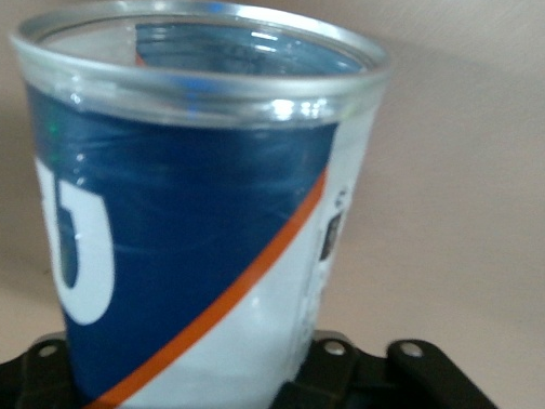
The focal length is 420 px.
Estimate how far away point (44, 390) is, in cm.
9.1
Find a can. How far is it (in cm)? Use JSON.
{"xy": [201, 128], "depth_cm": 10.3}
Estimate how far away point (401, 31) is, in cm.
15.9
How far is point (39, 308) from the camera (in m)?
0.264
